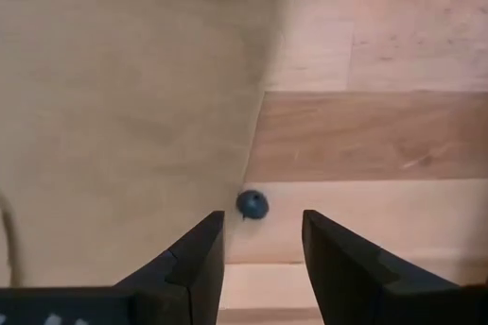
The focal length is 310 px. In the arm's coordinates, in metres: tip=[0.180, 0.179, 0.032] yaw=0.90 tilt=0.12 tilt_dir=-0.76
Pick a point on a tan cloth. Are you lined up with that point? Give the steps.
Tan cloth: pixel (124, 76)
Going straight down, the gripper lands at: (261, 166)
Gap right in the picture ≈ -0.058 m
Gap up in the picture ≈ 0.043 m
Picture right, in the arm's axes = (cos(yaw), sin(yaw)) = (cos(0.90), sin(0.90)) = (0.622, 0.783)
Picture up, in the arm's axes = (-sin(yaw), cos(yaw)) = (-0.783, 0.622)
Move = gap right × picture right + gap up × picture up = -0.058 × (0.622, 0.783) + 0.043 × (-0.783, 0.622) = (-0.070, -0.019) m
Target = tip + move = (0.180, 0.179) + (-0.070, -0.019) = (0.110, 0.160) m
Length of the move = √((-0.070)² + (-0.019)²) = 0.073 m
Lined up (within 0.02 m)? 0.073 ≥ 0.02, so no
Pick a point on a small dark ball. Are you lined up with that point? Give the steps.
Small dark ball: pixel (252, 203)
Going straight down, the gripper lands at: (261, 166)
Gap right in the picture ≈ -0.004 m
Gap up in the picture ≈ -0.015 m
Picture right, in the arm's axes = (cos(yaw), sin(yaw)) = (cos(0.90), sin(0.90)) = (0.622, 0.783)
Picture up, in the arm's axes = (-sin(yaw), cos(yaw)) = (-0.783, 0.622)
Move = gap right × picture right + gap up × picture up = -0.004 × (0.622, 0.783) + (-0.015) × (-0.783, 0.622) = (0.009, -0.012) m
Target = tip + move = (0.180, 0.179) + (0.009, -0.012) = (0.189, 0.167) m
Length of the move = √(0.009² + (-0.012)²) = 0.015 m
Lined up (within 0.02 m)? 0.015 < 0.02, so yes
